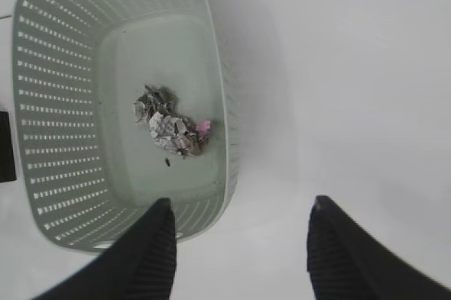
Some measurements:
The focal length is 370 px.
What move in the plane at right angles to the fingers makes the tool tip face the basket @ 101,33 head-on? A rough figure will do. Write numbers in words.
Left by thirteen centimetres, up by one centimetre.
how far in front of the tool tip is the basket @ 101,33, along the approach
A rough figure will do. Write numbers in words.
Twenty-seven centimetres.
